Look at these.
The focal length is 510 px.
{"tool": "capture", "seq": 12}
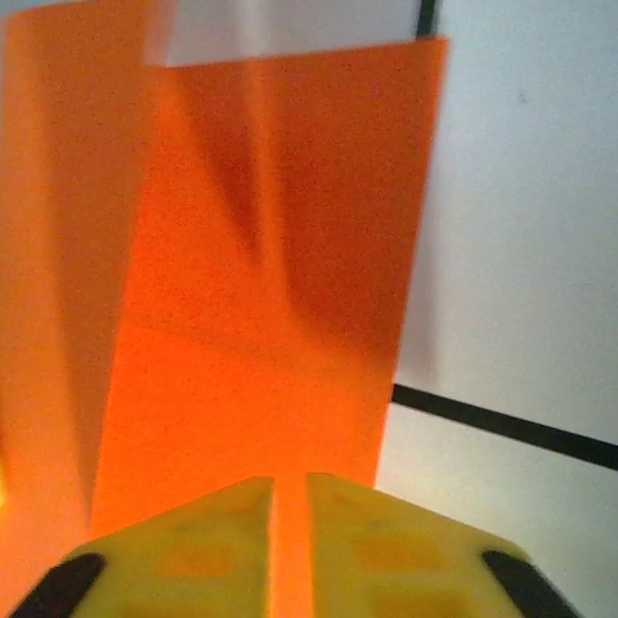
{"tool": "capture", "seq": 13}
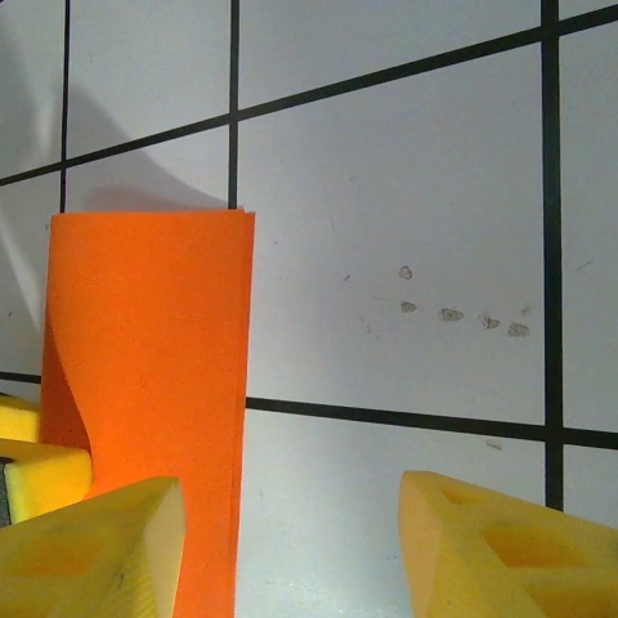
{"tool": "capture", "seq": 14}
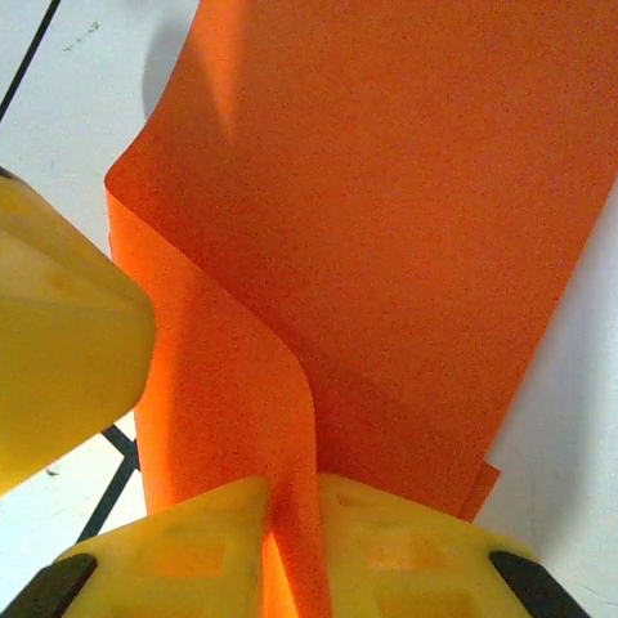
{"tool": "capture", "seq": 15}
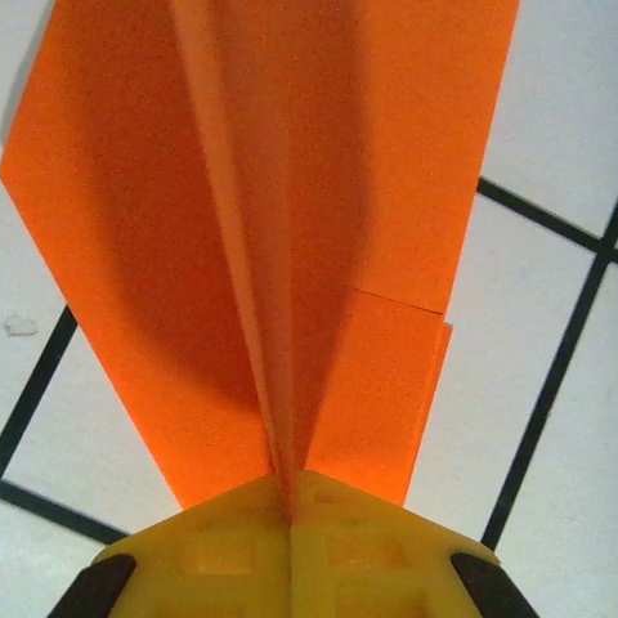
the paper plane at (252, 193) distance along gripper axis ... 3.7 cm
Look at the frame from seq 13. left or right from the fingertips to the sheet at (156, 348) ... Left
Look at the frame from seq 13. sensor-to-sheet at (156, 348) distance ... 19.0 cm
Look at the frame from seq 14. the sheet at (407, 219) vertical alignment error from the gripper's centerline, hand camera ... Up by 4.6 cm
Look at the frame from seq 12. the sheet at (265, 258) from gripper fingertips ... 5.1 cm
